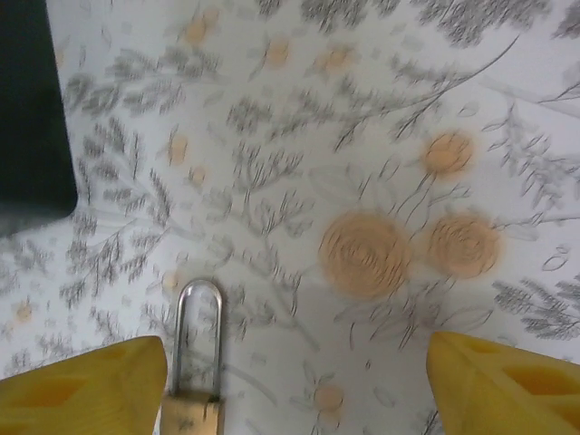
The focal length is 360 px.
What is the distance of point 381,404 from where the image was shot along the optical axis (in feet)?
0.50

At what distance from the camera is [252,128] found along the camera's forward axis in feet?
0.57

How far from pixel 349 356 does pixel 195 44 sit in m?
0.17

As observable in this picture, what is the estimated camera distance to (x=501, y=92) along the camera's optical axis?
147 mm

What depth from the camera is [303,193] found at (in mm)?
165

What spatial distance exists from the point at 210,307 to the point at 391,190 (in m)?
0.10

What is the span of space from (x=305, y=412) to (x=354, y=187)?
0.10 m

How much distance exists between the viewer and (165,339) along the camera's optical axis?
17.8 cm

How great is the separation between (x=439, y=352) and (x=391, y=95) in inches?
4.46

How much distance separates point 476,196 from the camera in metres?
0.15

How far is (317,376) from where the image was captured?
0.520 feet

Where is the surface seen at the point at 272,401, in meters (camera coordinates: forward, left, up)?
(0.163, 0.009, -0.085)

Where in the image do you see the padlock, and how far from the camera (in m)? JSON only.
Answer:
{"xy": [192, 386], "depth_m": 0.173}

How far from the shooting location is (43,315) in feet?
0.65

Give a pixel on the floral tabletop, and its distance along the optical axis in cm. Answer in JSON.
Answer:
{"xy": [381, 136], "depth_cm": 15.8}

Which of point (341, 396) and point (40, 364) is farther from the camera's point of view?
point (40, 364)

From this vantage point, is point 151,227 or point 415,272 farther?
point 151,227

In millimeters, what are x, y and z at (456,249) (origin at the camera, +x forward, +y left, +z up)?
(148, -69, -14)

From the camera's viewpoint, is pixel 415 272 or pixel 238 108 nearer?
pixel 415 272
